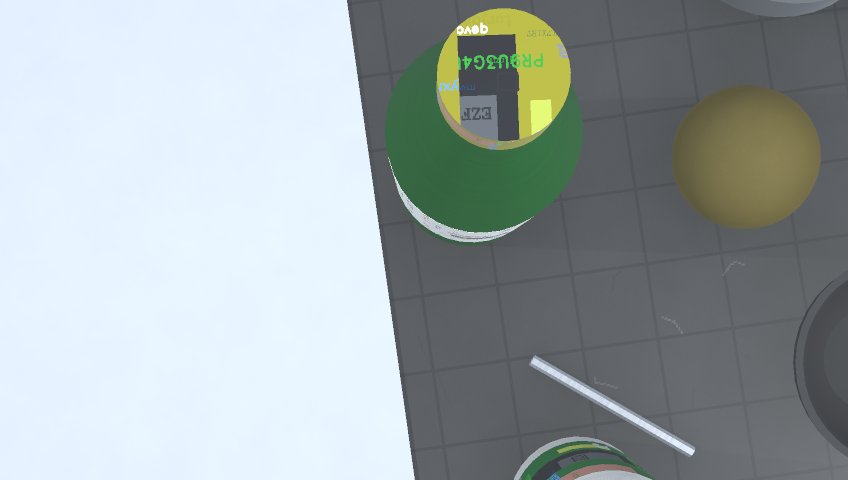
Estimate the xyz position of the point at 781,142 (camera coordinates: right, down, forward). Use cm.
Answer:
(13.3, -3.6, 44.1)

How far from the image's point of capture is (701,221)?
49.6cm

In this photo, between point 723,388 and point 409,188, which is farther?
point 723,388

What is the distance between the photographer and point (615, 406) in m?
0.489

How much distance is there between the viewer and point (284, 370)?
1355 mm

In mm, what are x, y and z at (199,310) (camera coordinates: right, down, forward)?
(-257, 81, 1358)

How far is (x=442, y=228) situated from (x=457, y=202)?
0.060 meters

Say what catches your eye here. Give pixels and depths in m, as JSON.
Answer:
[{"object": "bottle", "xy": [484, 128], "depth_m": 0.266}, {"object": "ball", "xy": [746, 157], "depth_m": 0.441}]

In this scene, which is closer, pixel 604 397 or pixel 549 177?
pixel 549 177

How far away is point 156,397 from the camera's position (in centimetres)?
135.4

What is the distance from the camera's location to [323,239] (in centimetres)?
136.1

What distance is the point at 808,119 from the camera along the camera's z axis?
454 mm

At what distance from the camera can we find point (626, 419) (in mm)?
490

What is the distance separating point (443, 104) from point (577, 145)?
95 mm

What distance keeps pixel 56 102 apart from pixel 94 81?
5.0cm

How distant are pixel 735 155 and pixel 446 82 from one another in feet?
0.683

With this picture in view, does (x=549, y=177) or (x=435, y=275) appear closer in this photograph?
(x=549, y=177)

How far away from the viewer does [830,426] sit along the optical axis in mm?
474
